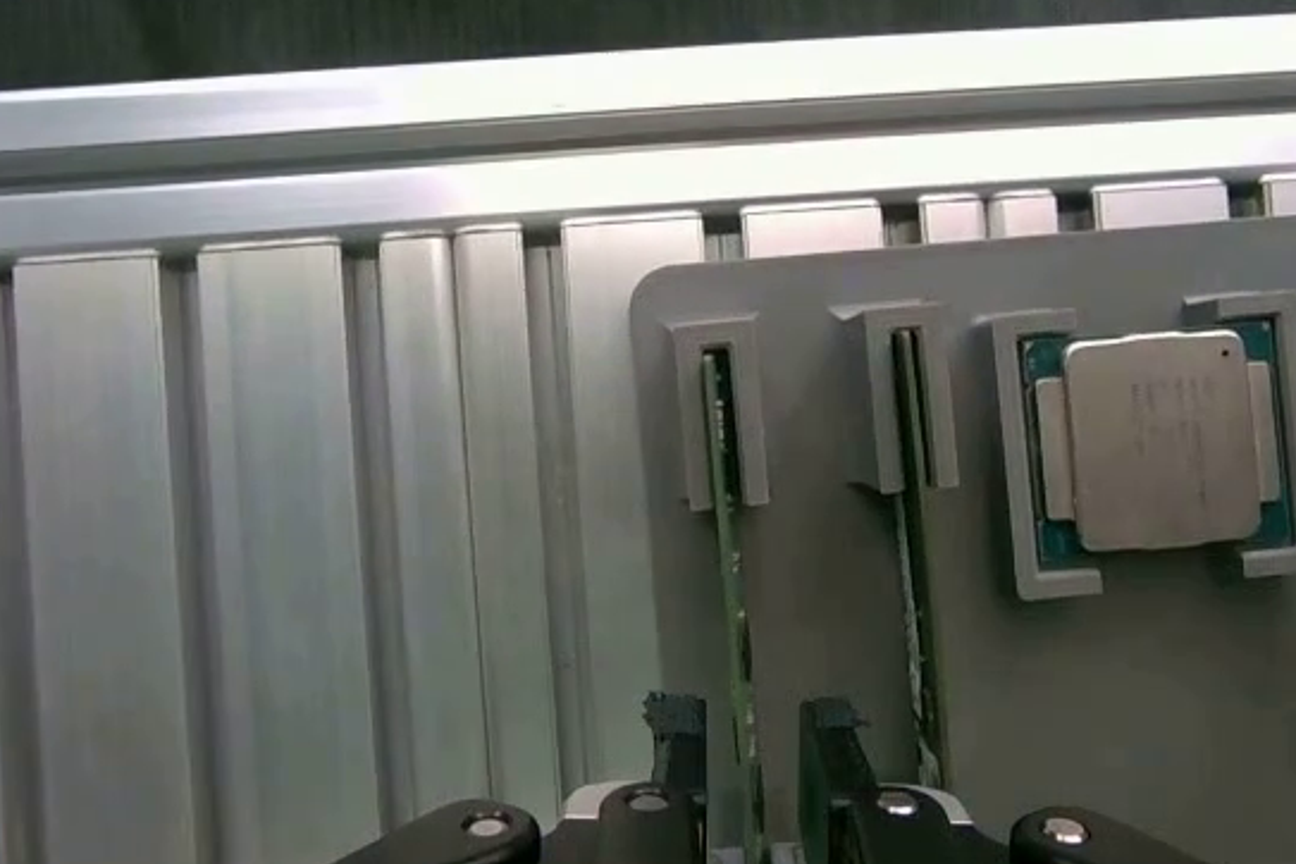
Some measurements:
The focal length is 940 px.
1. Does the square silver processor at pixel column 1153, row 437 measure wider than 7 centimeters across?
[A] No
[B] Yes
A
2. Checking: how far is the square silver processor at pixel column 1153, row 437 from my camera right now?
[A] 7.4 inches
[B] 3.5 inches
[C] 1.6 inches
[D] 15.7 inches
A
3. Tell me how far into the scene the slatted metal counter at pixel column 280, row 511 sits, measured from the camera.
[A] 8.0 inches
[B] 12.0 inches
A
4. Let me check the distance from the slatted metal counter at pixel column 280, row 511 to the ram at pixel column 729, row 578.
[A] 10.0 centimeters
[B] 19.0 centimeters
A
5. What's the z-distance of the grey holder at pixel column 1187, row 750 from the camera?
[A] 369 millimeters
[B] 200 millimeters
B
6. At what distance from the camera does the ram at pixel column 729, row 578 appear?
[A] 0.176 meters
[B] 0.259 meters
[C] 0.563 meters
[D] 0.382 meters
A
